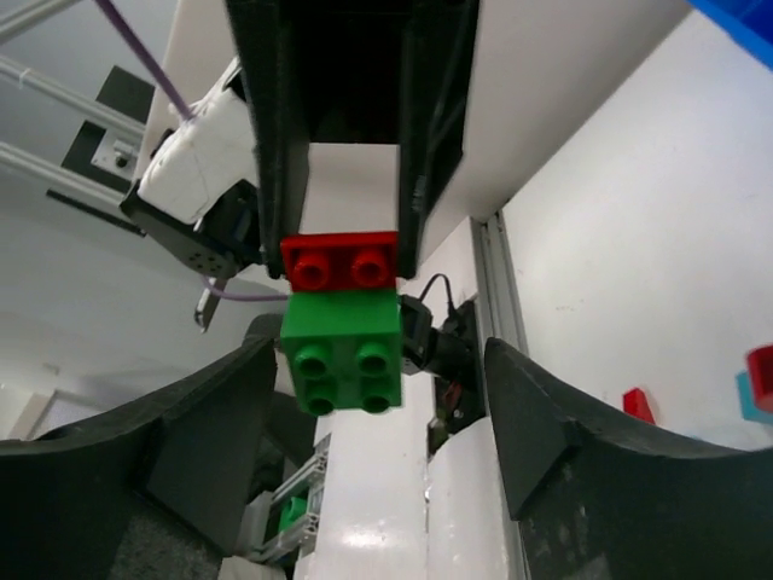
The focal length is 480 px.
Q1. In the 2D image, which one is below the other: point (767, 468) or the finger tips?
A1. In the 2D image, point (767, 468) is below the finger tips.

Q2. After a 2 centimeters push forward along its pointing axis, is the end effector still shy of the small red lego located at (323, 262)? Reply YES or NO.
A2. NO

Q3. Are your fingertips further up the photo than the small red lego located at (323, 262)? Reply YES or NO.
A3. NO.

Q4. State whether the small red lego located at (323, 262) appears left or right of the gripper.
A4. Left for the small red lego located at (323, 262).

